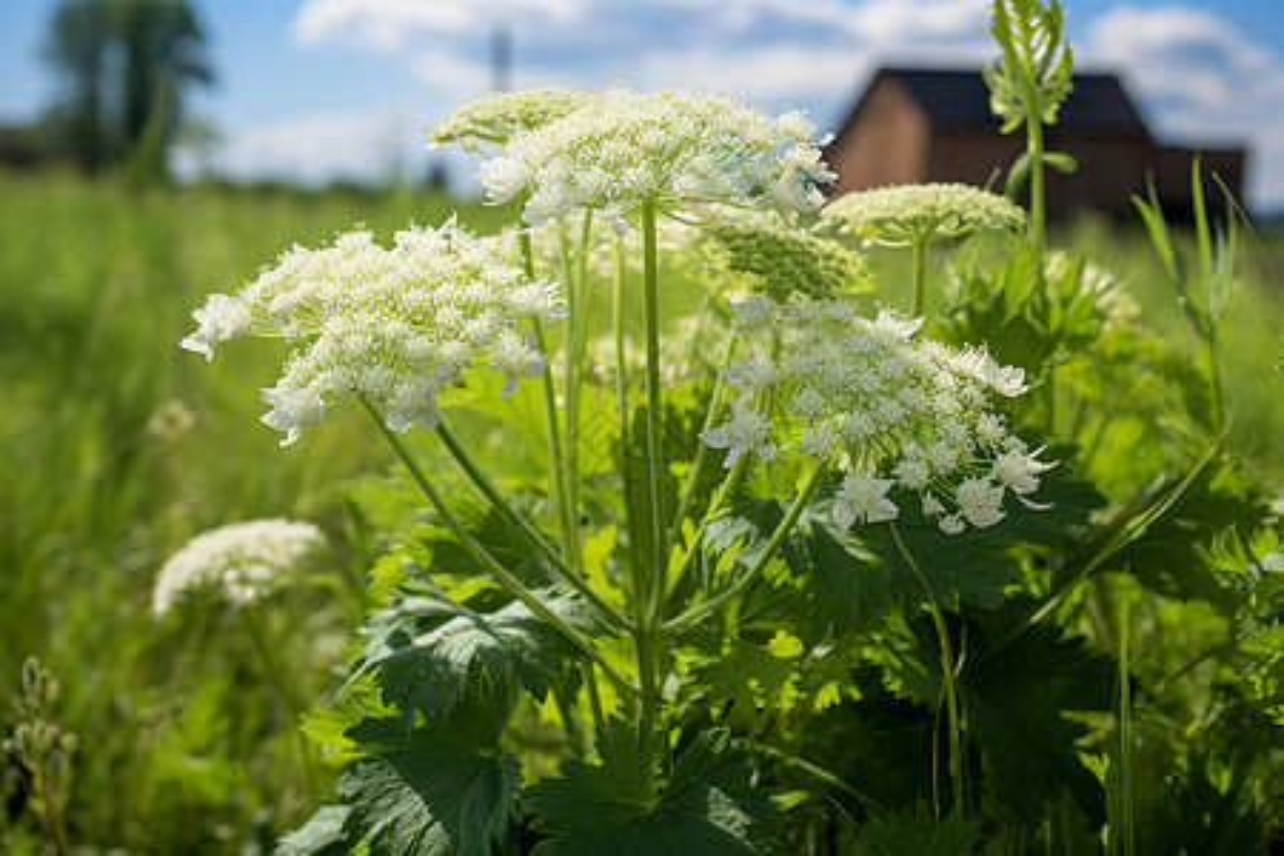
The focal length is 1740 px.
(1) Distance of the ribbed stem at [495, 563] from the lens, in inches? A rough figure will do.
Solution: Somewhere near 31 inches.
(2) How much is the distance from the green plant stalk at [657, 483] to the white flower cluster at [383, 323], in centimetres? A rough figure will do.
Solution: Just about 18 centimetres.
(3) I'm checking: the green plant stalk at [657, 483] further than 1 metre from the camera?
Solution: no
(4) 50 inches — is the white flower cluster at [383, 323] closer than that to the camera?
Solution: yes
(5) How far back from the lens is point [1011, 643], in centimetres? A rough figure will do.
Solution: Its depth is about 96 centimetres.
